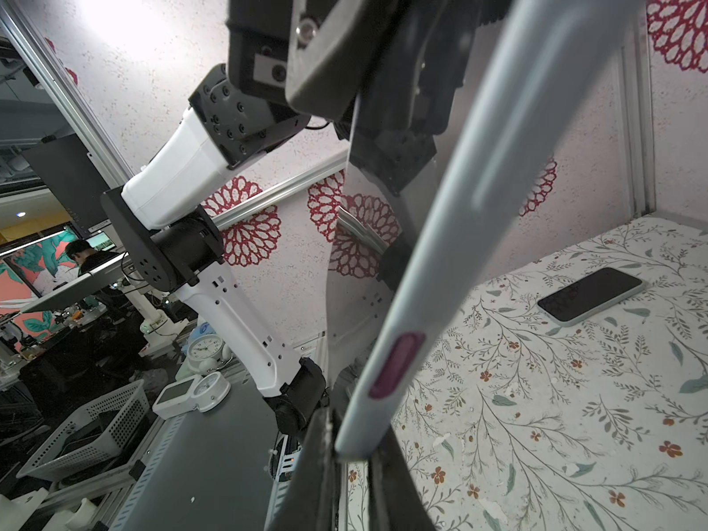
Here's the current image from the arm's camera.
(1) how far away is the spot at (37, 51) from the camera in this shot
Measure in cm.
Solution: Roughly 55.6 cm
(2) What's the front-to-back distance from the spot at (424, 463) to the spot at (2, 380), relative to the camera? Measure in cm.
Solution: Roughly 164.3 cm
(3) Camera distance of the spot at (223, 198)? Measure in cm.
Solution: Roughly 67.6 cm
(4) Calculate the distance from the spot at (37, 51) to the spot at (55, 66). Measure in cm.
Solution: Roughly 2.9 cm
(5) distance from camera to the spot at (59, 482)? Measure in cm.
Solution: Roughly 99.9 cm
(6) How far into the scene is the spot at (222, 158), counting from the camera? Measure in cm.
Solution: Roughly 23.7 cm
(7) depth of the spot at (55, 66)
Measure in cm.
Solution: Roughly 57.4 cm
